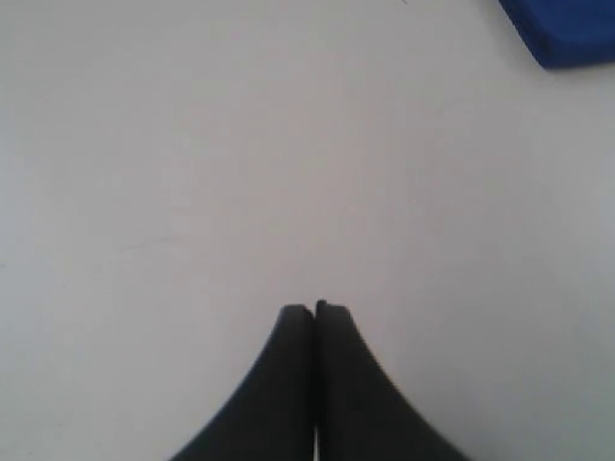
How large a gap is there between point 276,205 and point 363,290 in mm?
61

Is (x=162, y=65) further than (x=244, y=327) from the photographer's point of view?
Yes

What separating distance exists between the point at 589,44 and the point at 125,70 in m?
0.266

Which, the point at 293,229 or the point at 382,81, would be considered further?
the point at 382,81

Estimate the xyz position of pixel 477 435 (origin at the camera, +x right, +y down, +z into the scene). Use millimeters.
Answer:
(58, 70, 213)

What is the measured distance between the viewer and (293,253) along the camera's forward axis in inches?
10.40

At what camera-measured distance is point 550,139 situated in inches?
11.86

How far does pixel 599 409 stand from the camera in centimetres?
21.7

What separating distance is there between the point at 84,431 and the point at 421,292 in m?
0.137

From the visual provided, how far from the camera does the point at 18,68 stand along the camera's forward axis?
14.24 inches

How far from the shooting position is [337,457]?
0.073m

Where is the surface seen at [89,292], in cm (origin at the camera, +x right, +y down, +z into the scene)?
(-9.2, 2.6, 25.7)

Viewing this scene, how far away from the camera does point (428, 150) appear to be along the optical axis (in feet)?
0.986

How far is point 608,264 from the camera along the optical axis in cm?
25.4

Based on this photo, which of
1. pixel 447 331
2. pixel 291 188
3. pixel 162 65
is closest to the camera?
pixel 447 331

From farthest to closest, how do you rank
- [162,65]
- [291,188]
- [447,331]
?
[162,65] → [291,188] → [447,331]

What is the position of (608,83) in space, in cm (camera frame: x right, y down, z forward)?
(16.4, -8.0, 32.7)

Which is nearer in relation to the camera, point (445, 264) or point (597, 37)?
point (445, 264)

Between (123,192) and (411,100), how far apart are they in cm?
15.9

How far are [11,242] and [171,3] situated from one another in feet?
0.690

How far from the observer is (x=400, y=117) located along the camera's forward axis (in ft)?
1.039

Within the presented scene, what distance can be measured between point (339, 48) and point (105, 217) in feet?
0.569

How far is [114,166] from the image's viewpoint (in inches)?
11.96
